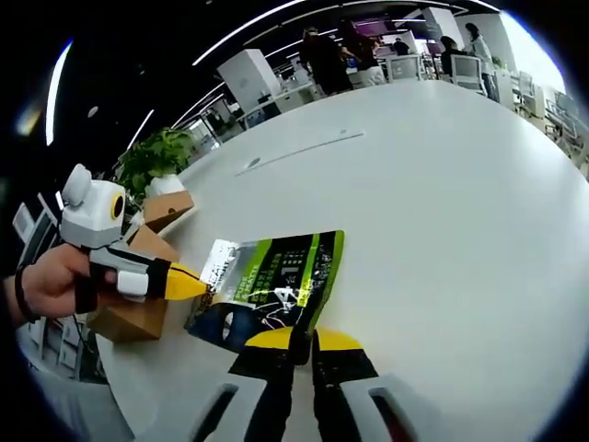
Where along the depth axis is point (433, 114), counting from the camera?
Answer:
263 millimeters
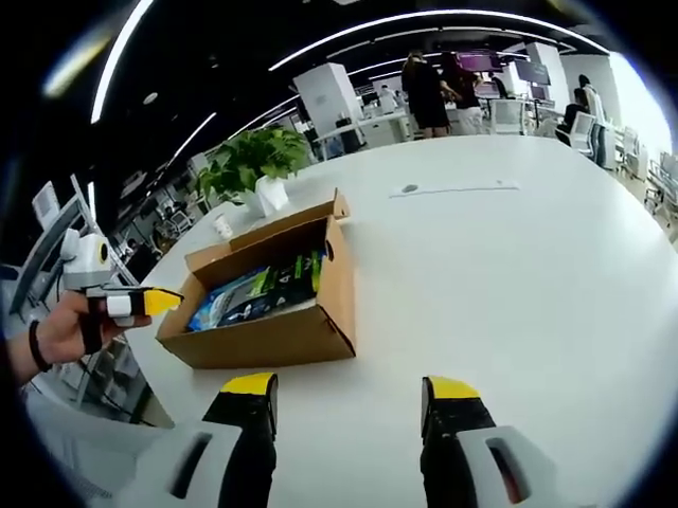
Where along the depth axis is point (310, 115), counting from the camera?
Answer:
4516 millimeters
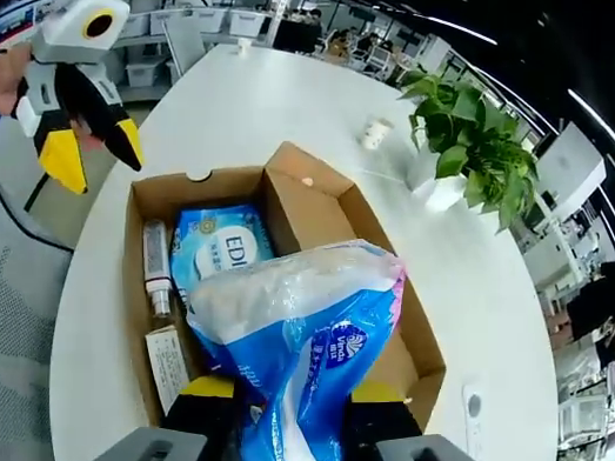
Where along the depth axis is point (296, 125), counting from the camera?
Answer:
559 millimeters
